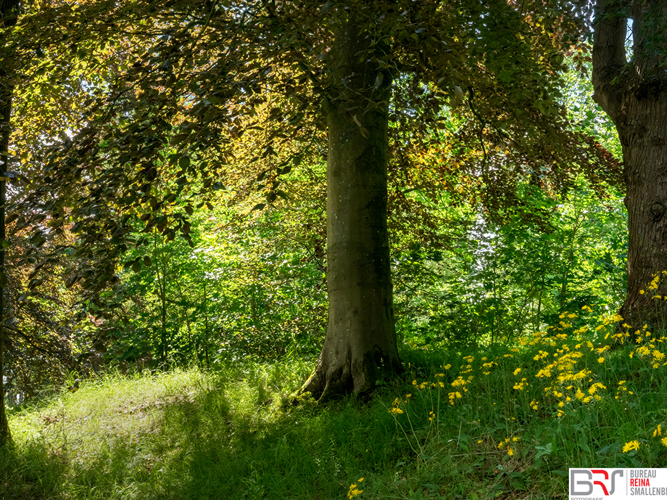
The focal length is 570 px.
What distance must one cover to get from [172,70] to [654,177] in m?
4.33

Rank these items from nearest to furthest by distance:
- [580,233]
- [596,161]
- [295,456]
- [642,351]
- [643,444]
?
[643,444] → [642,351] → [295,456] → [596,161] → [580,233]

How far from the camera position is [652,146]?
5.14 meters

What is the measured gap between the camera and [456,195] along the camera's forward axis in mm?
8692

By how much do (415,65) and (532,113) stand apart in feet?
6.89

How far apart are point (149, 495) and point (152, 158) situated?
2895mm

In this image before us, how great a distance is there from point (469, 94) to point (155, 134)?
147 inches

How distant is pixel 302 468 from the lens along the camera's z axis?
181 inches

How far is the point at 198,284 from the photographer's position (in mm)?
10535

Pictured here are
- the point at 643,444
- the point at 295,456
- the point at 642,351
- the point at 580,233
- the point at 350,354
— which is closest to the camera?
the point at 643,444

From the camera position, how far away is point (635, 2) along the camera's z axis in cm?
492

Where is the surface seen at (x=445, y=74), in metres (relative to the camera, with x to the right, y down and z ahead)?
(0.86, -1.34, 4.33)

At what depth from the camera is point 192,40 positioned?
4.69 m

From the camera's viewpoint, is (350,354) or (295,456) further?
(350,354)

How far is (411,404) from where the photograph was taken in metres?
4.80

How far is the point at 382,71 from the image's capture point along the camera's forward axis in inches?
240

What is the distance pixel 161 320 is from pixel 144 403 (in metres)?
4.09

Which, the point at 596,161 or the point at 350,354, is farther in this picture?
the point at 596,161

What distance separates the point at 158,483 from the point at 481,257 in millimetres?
5868

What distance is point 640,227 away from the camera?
5161mm

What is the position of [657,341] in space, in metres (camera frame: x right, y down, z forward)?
(2.58, 0.73, 4.57)

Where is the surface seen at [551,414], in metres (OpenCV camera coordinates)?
(1.44, 1.08, 3.77)
